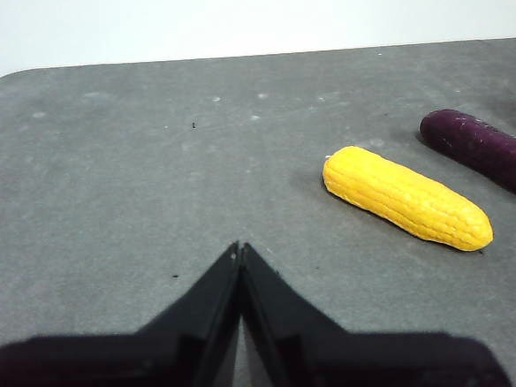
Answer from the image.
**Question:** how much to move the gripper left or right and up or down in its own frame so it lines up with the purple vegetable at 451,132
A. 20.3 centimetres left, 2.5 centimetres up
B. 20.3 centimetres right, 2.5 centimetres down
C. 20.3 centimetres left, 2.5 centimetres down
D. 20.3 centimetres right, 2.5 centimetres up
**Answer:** B. 20.3 centimetres right, 2.5 centimetres down

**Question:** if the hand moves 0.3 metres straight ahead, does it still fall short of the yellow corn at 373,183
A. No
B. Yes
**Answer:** A. No

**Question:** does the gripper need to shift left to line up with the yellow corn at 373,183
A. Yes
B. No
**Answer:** B. No

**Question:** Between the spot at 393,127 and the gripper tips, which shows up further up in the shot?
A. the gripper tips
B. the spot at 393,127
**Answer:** B. the spot at 393,127

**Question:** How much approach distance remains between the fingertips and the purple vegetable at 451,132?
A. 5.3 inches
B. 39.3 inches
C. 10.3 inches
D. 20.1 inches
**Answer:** C. 10.3 inches

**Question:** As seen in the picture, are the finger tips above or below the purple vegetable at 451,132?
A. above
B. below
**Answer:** B. below

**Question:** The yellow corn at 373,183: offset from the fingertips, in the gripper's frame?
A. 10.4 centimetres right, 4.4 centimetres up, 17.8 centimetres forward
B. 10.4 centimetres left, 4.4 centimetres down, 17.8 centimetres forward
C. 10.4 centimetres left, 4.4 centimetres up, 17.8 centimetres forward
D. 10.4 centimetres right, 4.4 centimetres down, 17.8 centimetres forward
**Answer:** D. 10.4 centimetres right, 4.4 centimetres down, 17.8 centimetres forward

